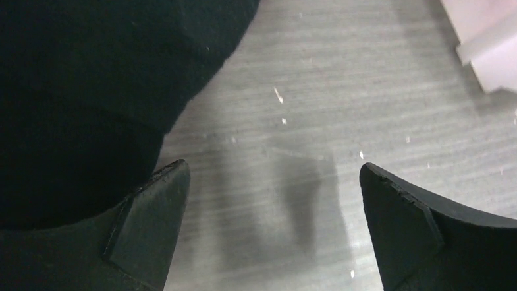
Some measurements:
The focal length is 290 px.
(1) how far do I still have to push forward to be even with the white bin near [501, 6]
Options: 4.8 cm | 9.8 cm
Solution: 9.8 cm
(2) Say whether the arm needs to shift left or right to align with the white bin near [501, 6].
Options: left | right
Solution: right
